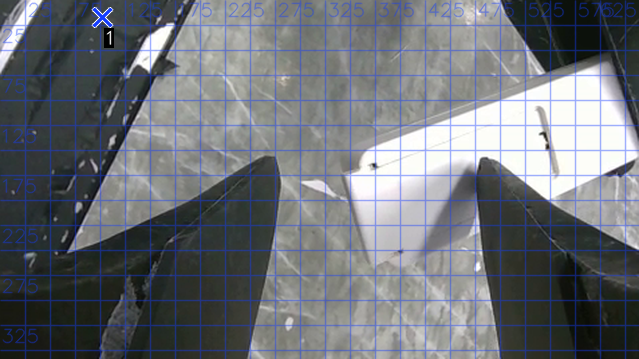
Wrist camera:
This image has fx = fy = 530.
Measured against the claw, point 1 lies left.
